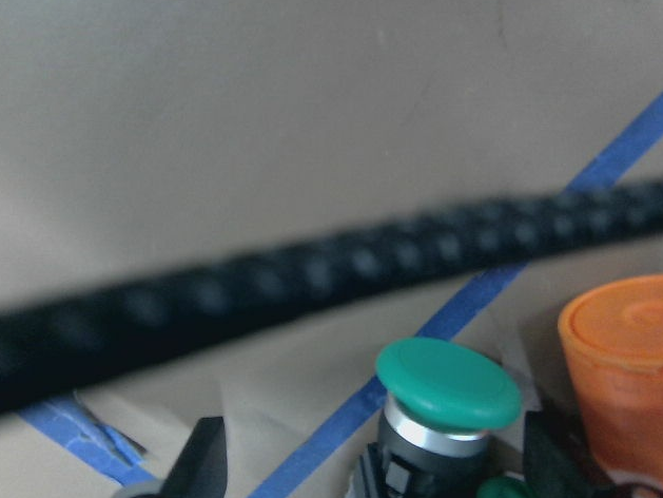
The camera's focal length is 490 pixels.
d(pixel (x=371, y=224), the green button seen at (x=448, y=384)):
48 millimetres
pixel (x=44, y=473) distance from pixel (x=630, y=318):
180 millimetres
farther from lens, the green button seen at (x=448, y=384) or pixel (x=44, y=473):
pixel (x=44, y=473)
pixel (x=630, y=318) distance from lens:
132 millimetres
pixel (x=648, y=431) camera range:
123 millimetres
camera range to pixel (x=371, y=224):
140 millimetres
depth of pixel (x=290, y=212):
137 millimetres
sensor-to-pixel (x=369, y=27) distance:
127 millimetres
